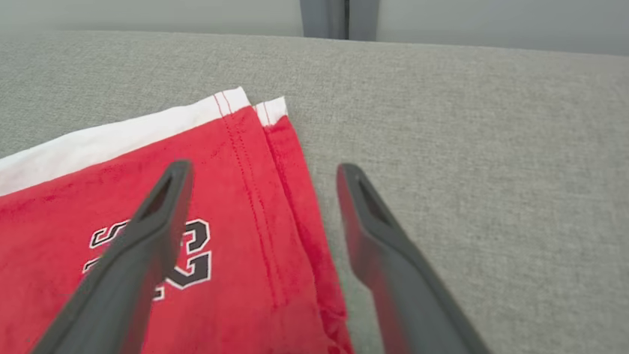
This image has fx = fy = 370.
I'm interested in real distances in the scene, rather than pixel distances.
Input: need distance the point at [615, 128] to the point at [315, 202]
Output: roughly 0.151 metres
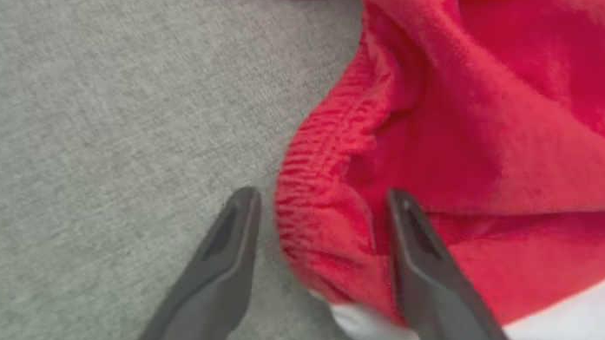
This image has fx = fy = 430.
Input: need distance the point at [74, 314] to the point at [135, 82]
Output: roughly 0.065 metres
